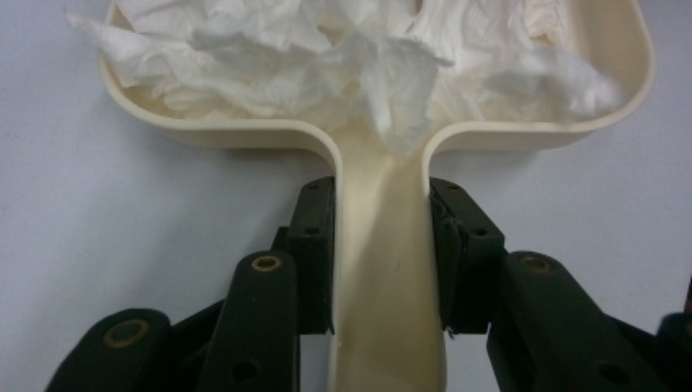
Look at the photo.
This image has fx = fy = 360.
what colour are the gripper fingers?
They're a very dark green, close to black.
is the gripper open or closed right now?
It's partly open, with its jaws on either side of a handle.
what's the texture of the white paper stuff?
crumpled and wrinkled
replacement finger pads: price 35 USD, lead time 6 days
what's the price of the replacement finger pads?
35 USD
Measured from the camera, is the spot at [399, 108] farther than the spot at [637, 204]? (Y/N)
N
